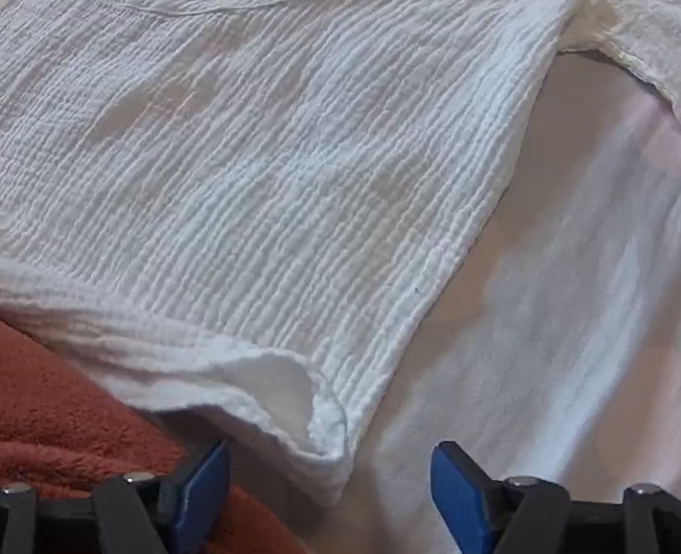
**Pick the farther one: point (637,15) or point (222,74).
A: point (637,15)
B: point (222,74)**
A

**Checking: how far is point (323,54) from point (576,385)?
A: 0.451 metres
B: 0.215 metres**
B

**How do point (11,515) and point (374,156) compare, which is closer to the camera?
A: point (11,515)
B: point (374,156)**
A

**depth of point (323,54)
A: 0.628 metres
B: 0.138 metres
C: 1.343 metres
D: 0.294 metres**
D

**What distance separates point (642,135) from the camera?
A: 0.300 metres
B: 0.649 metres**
A

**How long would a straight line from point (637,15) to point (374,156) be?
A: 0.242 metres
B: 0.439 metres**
A

